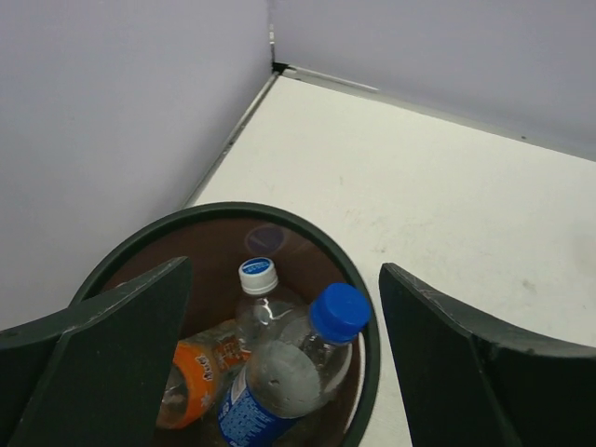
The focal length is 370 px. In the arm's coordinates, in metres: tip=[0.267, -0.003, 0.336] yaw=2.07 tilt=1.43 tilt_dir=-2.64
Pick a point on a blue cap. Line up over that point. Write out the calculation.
Blue cap: at (340, 312)
Spot straight below the gripper: (290, 335)
Error right in the picture ≈ 0.028 m
Error up in the picture ≈ 0.002 m
Picture right, in the arm's axes = (cos(yaw), sin(yaw)) = (cos(2.07), sin(2.07)) = (-0.479, 0.878)
Picture up, in the arm's axes = (-sin(yaw), cos(yaw)) = (-0.878, -0.479)
Move = error right × picture right + error up × picture up = 0.028 × (-0.479, 0.878) + 0.002 × (-0.878, -0.479) = (-0.015, 0.024) m
New position = tip + move = (0.267, -0.003) + (-0.015, 0.024) = (0.252, 0.021) m
Length of the move = √((-0.015)² + 0.024²) = 0.028 m
Lined up before moving (within 0.02 m)? 0.028 ≥ 0.02, so no
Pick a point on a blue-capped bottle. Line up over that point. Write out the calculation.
Blue-capped bottle: at (294, 372)
Spot straight below the gripper: (290, 335)
Error right in the picture ≈ 0.003 m
Error up in the picture ≈ -0.022 m
Picture right, in the arm's axes = (cos(yaw), sin(yaw)) = (cos(2.07), sin(2.07)) = (-0.479, 0.878)
Picture up, in the arm's axes = (-sin(yaw), cos(yaw)) = (-0.878, -0.479)
Move = error right × picture right + error up × picture up = 0.003 × (-0.479, 0.878) + (-0.022) × (-0.878, -0.479) = (0.018, 0.013) m
New position = tip + move = (0.267, -0.003) + (0.018, 0.013) = (0.285, 0.010) m
Length of the move = √(0.018² + 0.013²) = 0.022 m
Lined up before moving (within 0.02 m)? 0.022 ≥ 0.02, so no
